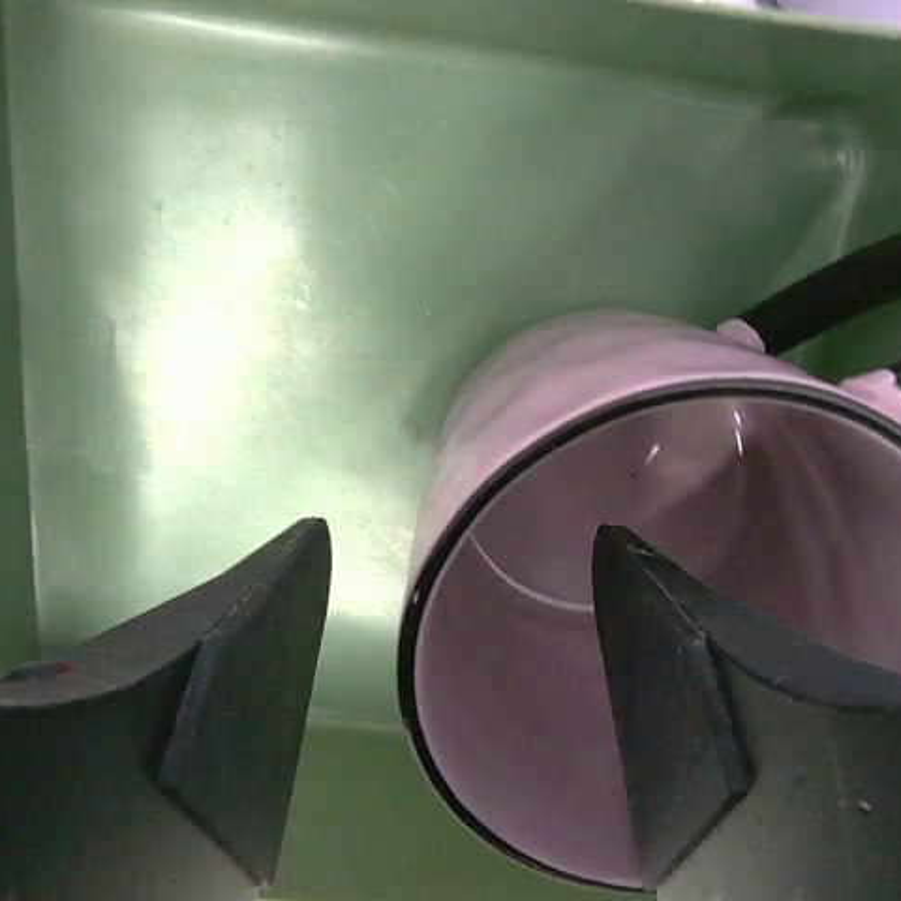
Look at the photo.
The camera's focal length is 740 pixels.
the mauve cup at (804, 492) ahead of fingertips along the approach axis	0.009 m
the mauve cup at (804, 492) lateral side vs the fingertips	right
